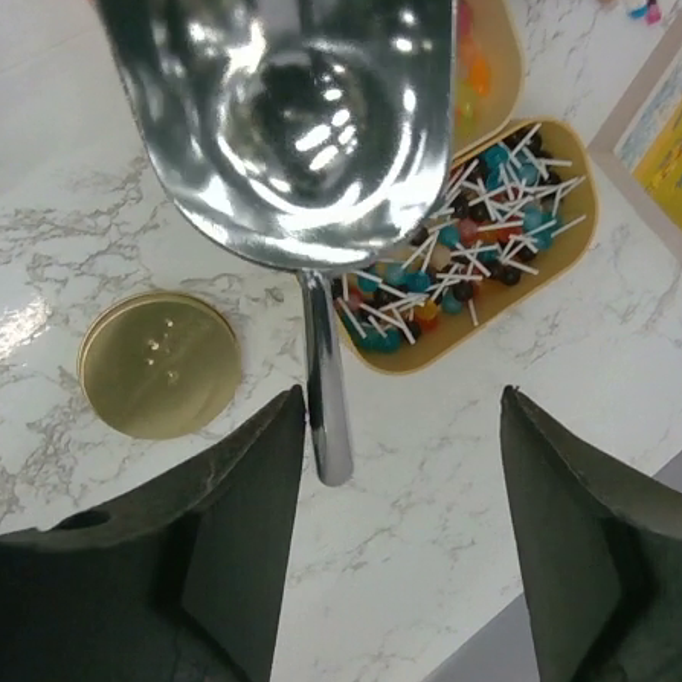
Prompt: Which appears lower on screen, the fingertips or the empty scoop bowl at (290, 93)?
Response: the fingertips

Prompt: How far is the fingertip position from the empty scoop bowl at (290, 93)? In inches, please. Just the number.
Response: 3.0

